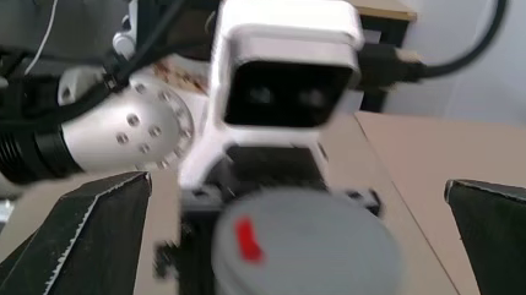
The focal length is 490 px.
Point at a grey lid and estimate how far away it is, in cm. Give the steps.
Pixel: (320, 271)
Opposite edges: (213, 251), (399, 251)
Size in the image = 399 − 213 = 186 px
Physical size ≈ 4.6 cm
Depth = focal length × physical size ÷ size in the image = 490 × 4.6 ÷ 186 = 12.1 cm
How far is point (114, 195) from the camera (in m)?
0.083
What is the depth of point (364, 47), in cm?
17.0
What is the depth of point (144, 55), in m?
0.182
